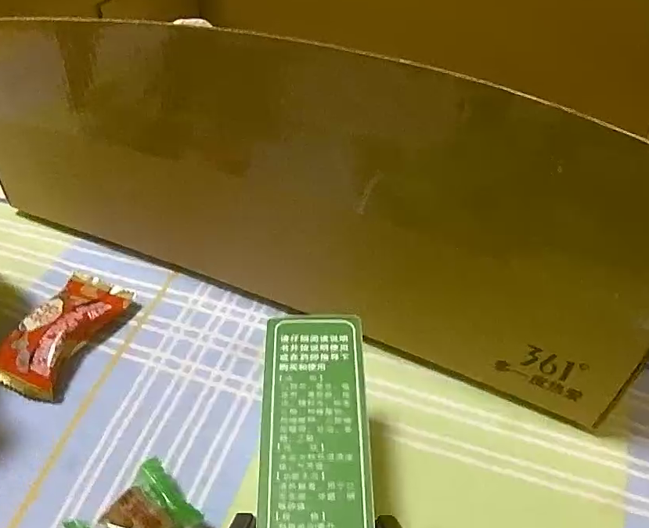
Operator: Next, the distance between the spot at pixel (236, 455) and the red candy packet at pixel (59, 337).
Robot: approx. 93 mm
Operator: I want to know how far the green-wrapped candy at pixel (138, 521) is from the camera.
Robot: approx. 176 mm
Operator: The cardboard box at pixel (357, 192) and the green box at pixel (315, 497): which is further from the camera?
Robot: the cardboard box
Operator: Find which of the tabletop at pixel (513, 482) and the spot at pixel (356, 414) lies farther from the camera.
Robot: the tabletop at pixel (513, 482)
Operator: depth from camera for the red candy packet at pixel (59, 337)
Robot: approx. 232 mm
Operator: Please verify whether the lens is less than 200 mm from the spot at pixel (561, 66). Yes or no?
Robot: no
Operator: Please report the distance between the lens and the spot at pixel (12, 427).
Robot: approx. 216 mm
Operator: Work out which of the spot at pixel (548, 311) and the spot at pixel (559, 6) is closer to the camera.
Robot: the spot at pixel (548, 311)
